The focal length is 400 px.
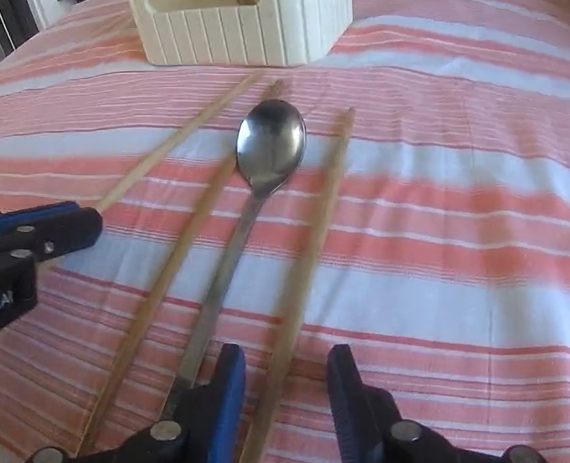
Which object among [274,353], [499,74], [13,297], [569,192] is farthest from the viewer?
[499,74]

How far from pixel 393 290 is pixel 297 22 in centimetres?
18.8

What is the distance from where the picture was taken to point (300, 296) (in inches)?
5.55

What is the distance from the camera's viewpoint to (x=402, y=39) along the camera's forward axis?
0.275m

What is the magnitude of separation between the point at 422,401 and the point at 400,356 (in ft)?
0.056

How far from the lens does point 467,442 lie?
0.324 feet

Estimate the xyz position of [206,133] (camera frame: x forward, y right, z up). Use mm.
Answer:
(216, -45, 56)

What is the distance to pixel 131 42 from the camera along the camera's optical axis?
343 mm

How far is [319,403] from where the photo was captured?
0.114 metres

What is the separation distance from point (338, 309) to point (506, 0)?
1.474 feet

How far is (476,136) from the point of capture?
0.625ft

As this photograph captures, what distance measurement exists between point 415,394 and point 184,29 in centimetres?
27.6

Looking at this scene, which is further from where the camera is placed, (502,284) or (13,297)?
(502,284)

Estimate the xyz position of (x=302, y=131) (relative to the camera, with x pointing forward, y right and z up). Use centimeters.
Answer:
(18.0, 0.8, 4.6)

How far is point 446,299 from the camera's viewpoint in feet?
0.437

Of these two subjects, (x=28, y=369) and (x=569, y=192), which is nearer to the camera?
(x=28, y=369)

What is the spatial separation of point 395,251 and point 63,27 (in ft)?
1.952

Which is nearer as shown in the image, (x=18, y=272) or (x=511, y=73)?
(x=18, y=272)

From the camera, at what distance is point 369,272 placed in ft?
0.475

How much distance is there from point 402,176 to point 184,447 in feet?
0.486

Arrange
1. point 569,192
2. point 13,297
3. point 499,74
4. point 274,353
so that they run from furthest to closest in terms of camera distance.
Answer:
point 499,74, point 569,192, point 274,353, point 13,297

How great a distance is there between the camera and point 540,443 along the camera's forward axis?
9.2cm

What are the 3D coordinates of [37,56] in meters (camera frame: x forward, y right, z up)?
(0.401, -0.319, 0.232)
